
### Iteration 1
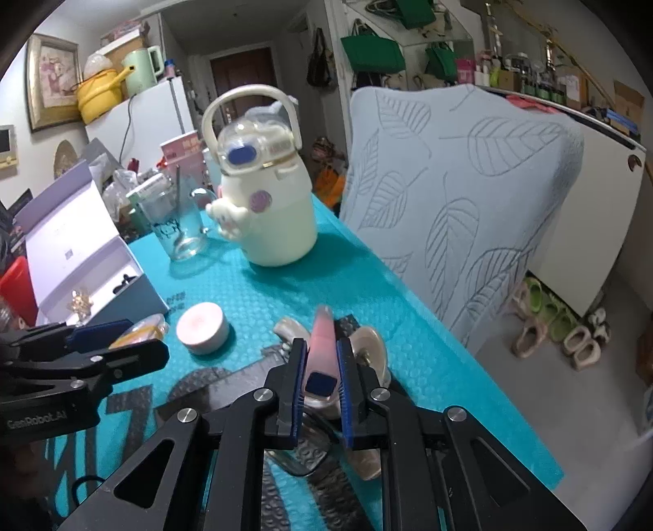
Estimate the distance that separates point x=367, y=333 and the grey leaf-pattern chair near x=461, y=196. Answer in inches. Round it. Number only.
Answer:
9

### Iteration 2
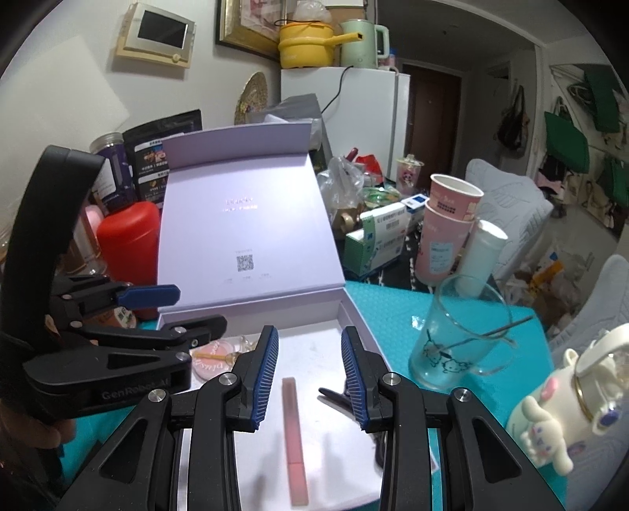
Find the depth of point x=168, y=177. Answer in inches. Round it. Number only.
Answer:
12
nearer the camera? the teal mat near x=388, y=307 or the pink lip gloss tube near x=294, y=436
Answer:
pink lip gloss tube
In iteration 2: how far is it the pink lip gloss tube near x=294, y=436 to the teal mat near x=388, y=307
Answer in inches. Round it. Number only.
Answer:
8
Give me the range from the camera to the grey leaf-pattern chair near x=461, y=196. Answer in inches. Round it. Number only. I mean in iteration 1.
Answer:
11

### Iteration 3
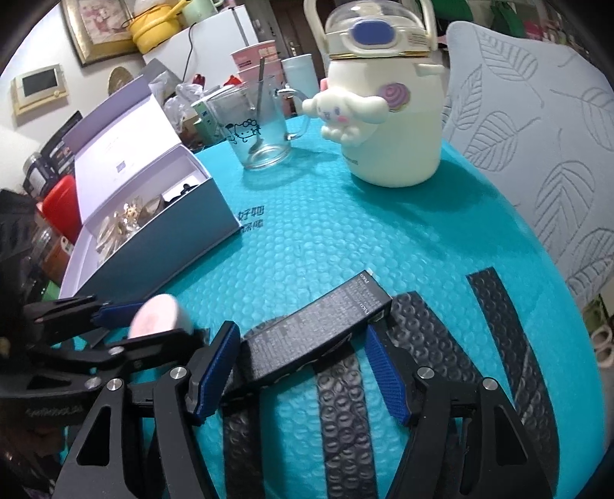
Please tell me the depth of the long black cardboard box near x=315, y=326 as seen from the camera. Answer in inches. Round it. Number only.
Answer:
5
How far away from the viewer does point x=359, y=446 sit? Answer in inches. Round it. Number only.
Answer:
3

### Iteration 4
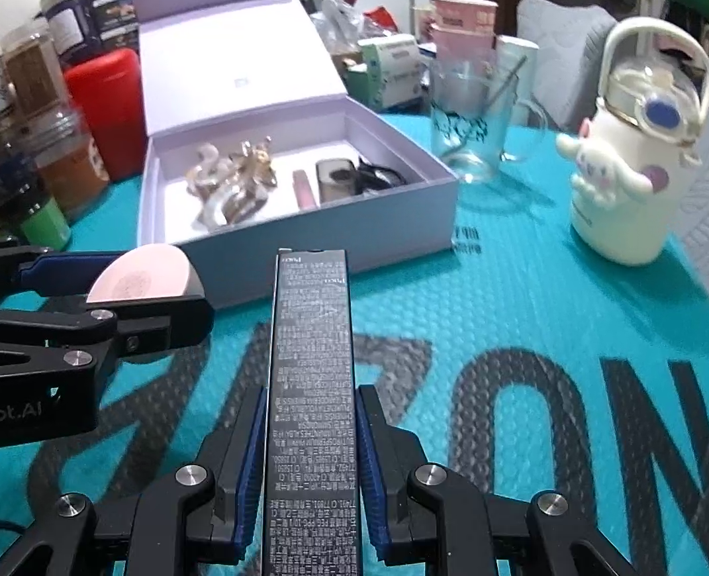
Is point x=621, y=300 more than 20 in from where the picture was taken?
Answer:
No.
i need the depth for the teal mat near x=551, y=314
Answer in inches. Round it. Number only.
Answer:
10
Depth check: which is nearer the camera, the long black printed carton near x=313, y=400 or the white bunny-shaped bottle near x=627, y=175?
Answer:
long black printed carton
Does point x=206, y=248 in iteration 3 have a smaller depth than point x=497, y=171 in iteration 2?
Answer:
Yes.

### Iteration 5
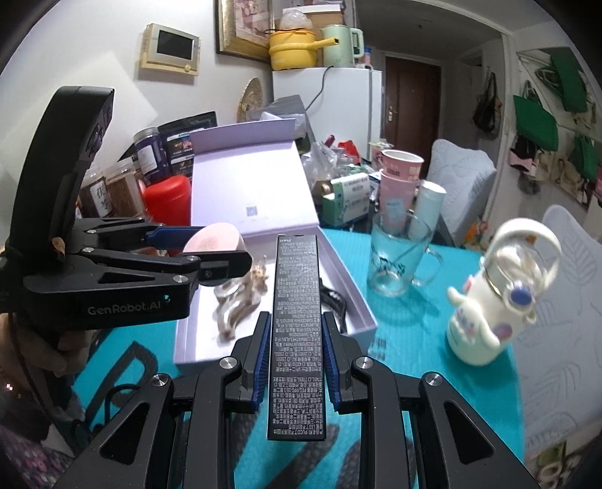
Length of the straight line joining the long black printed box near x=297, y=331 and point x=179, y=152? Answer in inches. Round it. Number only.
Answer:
19
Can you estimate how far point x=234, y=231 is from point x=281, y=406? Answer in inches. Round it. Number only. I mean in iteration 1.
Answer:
8
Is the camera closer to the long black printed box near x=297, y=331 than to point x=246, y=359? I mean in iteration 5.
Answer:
No.
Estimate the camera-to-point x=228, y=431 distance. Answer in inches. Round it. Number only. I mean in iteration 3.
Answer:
4
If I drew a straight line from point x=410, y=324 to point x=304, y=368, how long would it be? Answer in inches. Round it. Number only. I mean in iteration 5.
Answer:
10
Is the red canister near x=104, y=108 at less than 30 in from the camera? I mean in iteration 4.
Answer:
Yes.
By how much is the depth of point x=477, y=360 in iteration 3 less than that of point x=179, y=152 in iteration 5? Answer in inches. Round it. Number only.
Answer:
13
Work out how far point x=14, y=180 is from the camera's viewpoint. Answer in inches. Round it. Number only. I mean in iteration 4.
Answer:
13
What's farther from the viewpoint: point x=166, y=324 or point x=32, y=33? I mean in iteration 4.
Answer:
point x=32, y=33
